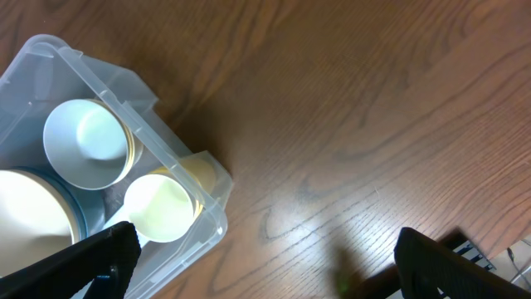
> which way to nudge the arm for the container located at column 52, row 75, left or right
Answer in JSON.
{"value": "left"}
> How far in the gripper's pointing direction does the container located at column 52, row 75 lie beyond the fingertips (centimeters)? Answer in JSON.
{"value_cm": 24.3}
